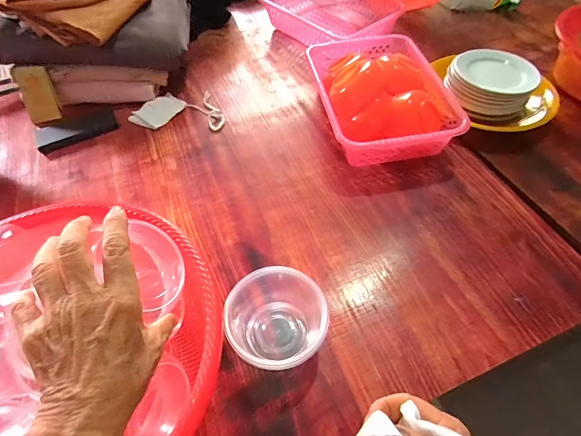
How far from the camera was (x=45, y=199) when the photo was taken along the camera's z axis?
2.014 feet

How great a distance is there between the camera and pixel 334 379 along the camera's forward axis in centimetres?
43.7

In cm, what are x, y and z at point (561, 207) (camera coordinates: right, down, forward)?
(41.6, -1.6, 56.9)

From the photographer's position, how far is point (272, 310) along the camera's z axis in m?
0.486

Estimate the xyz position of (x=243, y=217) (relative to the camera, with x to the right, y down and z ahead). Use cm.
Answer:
(-7.2, -0.1, 57.7)

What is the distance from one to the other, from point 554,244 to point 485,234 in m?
0.094

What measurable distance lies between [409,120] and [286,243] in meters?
0.278

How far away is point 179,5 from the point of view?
79.1 cm

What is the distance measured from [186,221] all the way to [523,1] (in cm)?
104.4

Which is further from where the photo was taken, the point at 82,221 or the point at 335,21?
the point at 335,21

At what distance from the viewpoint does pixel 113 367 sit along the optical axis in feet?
0.745

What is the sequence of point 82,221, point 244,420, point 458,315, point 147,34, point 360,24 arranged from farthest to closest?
point 360,24 > point 147,34 > point 458,315 > point 244,420 > point 82,221

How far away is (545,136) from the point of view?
0.644 meters

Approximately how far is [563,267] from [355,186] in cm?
31.5

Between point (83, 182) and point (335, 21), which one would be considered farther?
point (335, 21)

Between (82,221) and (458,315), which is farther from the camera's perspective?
(458,315)

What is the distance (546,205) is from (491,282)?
6.85 inches

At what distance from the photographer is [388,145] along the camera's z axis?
57.4cm

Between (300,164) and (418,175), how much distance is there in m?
0.201

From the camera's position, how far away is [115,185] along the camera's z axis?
633mm

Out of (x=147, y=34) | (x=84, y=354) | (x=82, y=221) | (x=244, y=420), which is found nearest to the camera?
(x=84, y=354)

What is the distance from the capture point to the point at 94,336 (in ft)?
0.763

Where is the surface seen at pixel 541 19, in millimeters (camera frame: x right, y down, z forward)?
(634, -503, 938)
